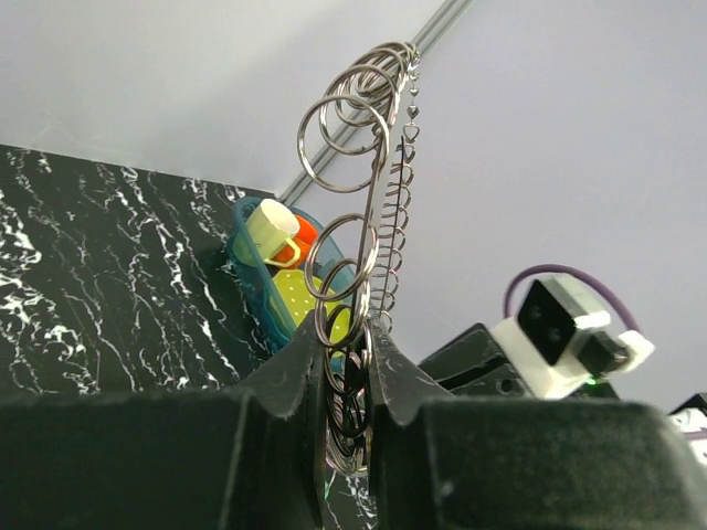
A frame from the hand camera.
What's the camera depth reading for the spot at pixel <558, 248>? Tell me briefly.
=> The estimated depth of the spot at pixel <558, 248> from the camera is 0.788m.
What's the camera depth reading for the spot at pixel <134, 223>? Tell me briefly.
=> The estimated depth of the spot at pixel <134, 223> from the camera is 0.674m.
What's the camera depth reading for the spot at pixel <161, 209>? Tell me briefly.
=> The estimated depth of the spot at pixel <161, 209> from the camera is 0.741m.
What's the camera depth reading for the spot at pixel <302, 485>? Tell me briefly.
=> The estimated depth of the spot at pixel <302, 485> from the camera is 0.076m.
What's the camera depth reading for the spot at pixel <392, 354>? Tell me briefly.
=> The estimated depth of the spot at pixel <392, 354> from the camera is 0.102m.
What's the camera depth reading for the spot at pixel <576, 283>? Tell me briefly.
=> The estimated depth of the spot at pixel <576, 283> from the camera is 0.253m.
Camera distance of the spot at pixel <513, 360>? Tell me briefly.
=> The z-distance from the camera to the spot at pixel <513, 360> is 0.260m.
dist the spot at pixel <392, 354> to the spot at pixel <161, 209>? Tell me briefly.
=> Going straight from the spot at pixel <392, 354> to the spot at pixel <161, 209> covers 0.735m.
